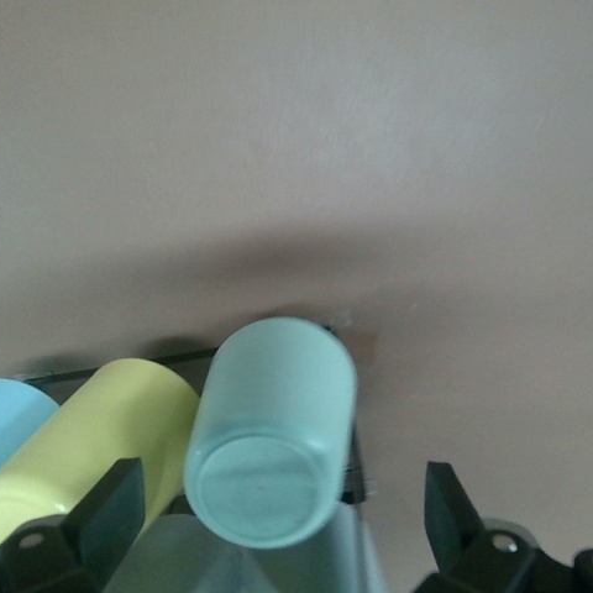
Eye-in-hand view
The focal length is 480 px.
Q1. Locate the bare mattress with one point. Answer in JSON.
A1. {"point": null}

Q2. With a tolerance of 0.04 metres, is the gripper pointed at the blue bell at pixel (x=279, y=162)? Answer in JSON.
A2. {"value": null}

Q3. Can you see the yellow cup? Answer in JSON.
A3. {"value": true}

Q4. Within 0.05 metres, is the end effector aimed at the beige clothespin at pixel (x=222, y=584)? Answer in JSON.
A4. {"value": null}

